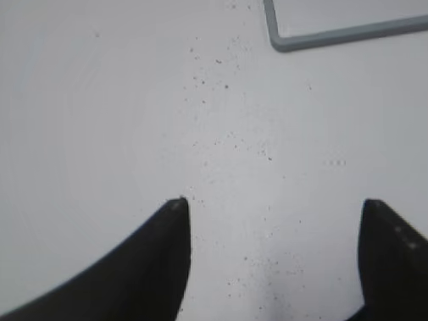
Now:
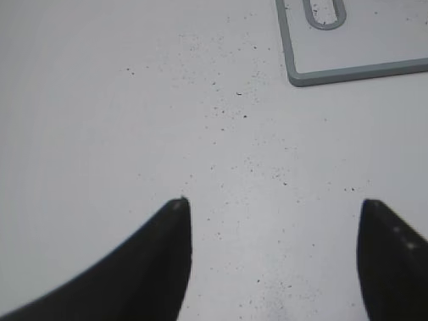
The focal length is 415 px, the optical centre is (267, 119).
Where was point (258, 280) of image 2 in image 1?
[245, 258]
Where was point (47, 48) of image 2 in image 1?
[4, 13]
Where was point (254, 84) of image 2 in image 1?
[235, 49]
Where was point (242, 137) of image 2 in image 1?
[224, 110]
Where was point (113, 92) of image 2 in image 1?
[82, 63]
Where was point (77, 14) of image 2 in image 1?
out of view
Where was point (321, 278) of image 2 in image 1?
[308, 253]
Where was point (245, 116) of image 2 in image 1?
[226, 86]
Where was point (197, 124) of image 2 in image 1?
[175, 97]
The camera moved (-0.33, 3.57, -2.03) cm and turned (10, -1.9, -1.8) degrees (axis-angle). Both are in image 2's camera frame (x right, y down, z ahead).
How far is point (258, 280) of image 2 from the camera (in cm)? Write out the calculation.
Match in image 1: (245, 258)
Lens distortion: small
Corrected for the turn = (245, 258) rotated by (-10, 1.9, 1.8) degrees = (252, 344)
Disparity in y = 344 - 280 = 64 px
Pixels from centre = 344 - 119 = 225 px
Depth = (focal length · move down - pixels from centre · move ahead) / disparity = (415 · 3.57 - 225 · (-2.03)) / 64 = (1481.55 - (-456.75)) / 64 = 1938.3 / 64 = 30.3 cm
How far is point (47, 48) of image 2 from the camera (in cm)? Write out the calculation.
Match in image 1: (4, 13)
Lens distortion: small
Corrected for the turn = (4, 13) rotated by (-10, 1.9, 1.8) degrees = (32, 81)
Disparity in y = 81 - 48 = 33 px
Pixels from centre = 81 - 119 = -38 px
Depth = (focal length · move down - pixels from centre · move ahead) / disparity = (415 · 3.57 - (-38) · (-2.03)) / 33 = (1481.55 - 77.14) / 33 = 1404.41 / 33 = 42.6 cm
